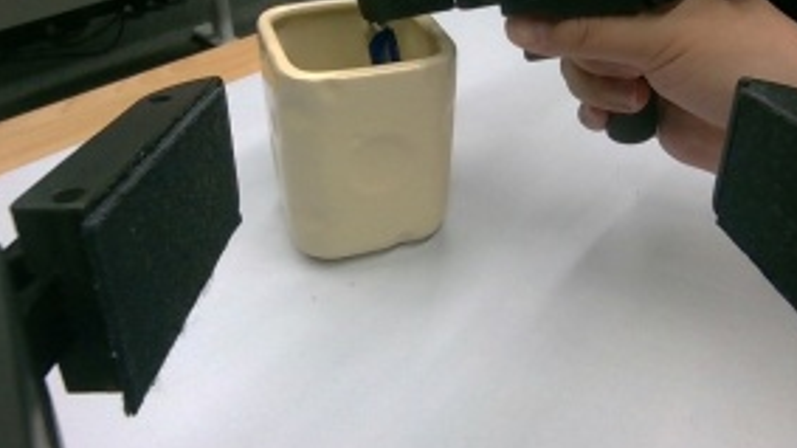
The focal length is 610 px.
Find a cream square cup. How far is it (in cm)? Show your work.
Position in the image: (361, 116)
Edge pixels: (271, 137), (452, 112)
Size in the image = √((452 − 271)² + (137 − 112)²) = 183 px
Actual size ≈ 8.2 cm
Depth = focal length × actual size / size in the image = 610 × 8.2 / 183 = 27.3 cm
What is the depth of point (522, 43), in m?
0.24
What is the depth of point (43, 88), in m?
1.69
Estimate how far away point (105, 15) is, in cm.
203.5
